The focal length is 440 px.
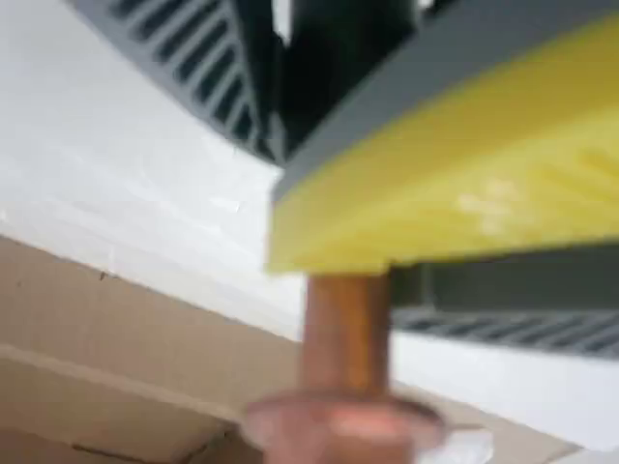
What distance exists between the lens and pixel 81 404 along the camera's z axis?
0.890 ft

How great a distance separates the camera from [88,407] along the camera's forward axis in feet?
0.89

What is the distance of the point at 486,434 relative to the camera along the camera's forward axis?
0.740 ft

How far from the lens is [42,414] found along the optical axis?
0.899 ft

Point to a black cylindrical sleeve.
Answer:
(329, 49)

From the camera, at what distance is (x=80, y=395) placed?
27.0 centimetres
